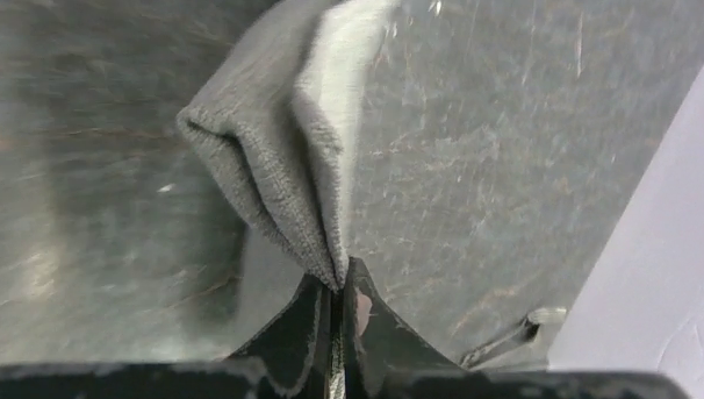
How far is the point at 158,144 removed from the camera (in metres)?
0.264

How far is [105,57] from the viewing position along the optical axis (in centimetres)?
23.0

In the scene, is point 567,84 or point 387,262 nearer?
point 387,262

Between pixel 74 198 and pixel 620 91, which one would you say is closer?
pixel 74 198

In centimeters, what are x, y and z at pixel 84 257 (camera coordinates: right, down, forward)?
(-14.2, 3.1, 26.2)

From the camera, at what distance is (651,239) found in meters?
0.785

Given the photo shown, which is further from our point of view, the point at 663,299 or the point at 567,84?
the point at 663,299

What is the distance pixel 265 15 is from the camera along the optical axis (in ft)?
0.868

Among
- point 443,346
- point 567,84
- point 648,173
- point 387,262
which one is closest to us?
point 387,262

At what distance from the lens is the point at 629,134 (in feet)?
2.213

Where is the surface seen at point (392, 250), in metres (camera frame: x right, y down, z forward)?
(0.034, 0.044, 0.435)

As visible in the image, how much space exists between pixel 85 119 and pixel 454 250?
0.364 m

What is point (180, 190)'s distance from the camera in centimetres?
28.2

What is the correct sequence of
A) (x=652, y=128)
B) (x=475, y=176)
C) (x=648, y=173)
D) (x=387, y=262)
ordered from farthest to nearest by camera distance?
(x=648, y=173) → (x=652, y=128) → (x=475, y=176) → (x=387, y=262)

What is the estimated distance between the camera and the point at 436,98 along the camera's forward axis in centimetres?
39.1

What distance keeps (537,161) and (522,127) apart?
67 millimetres

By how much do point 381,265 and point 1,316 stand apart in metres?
0.275

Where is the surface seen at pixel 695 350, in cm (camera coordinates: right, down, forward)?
(49.7, 21.9, 72.6)

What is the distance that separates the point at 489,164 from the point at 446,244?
0.087 meters

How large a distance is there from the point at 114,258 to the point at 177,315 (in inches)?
2.47

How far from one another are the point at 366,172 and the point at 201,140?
257 millimetres

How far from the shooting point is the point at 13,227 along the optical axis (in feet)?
0.767

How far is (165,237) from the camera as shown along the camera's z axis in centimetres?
28.8
